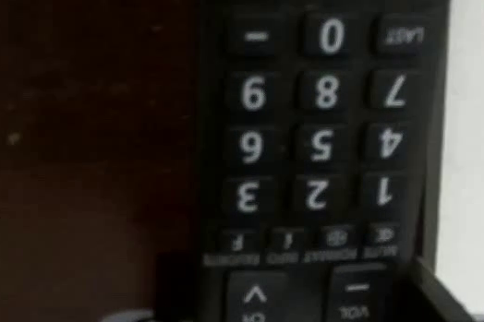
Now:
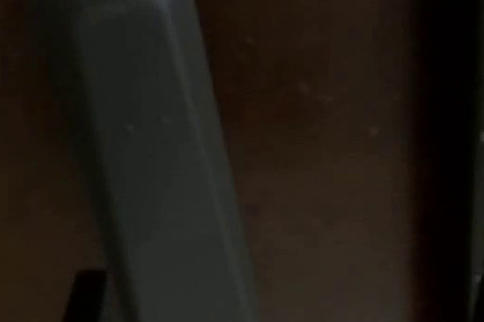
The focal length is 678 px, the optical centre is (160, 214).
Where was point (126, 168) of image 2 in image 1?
out of view
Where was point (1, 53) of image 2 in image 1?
out of view
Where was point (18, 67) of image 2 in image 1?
out of view
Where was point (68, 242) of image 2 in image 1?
out of view
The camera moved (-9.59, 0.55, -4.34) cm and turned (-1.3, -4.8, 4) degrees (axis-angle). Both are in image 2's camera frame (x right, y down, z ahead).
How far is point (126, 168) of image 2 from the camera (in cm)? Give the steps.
In image 1: out of view, so can't triangulate
Estimated depth ≈ 19.7 cm
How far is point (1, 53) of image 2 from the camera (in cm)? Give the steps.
In image 1: out of view, so can't triangulate
Estimated depth ≈ 20.5 cm
